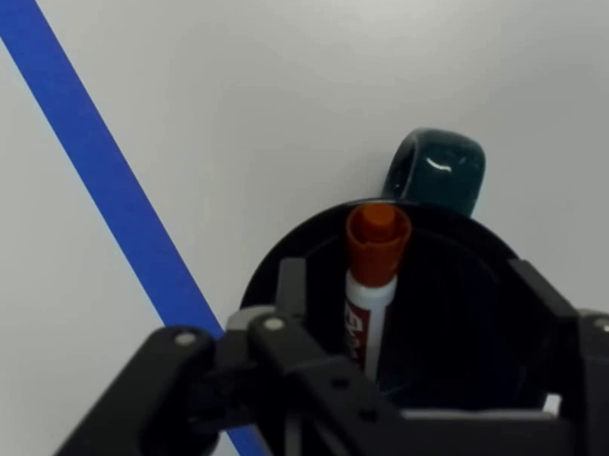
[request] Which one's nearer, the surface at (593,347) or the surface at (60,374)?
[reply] The surface at (593,347).
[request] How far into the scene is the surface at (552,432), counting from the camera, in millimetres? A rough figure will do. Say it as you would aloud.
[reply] Ninety-three millimetres.
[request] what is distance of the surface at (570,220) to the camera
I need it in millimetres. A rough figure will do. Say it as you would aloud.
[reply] Two hundred seventy millimetres.
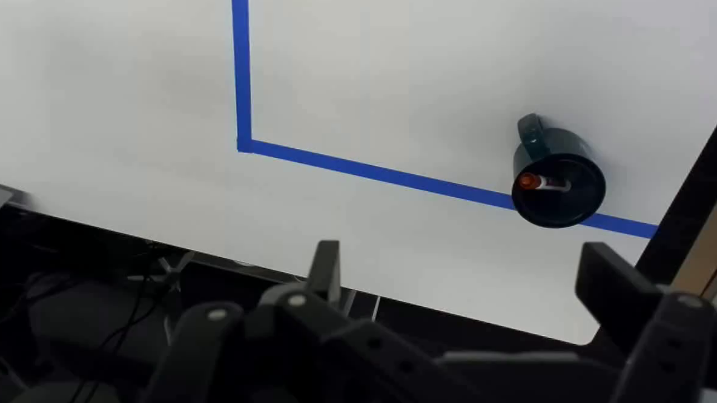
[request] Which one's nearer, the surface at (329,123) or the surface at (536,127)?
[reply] The surface at (536,127).
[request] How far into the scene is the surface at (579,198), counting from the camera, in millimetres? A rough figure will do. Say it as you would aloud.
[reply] Five hundred thirty-nine millimetres.
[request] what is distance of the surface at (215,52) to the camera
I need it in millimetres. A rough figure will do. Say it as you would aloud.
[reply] Six hundred thirty-nine millimetres.
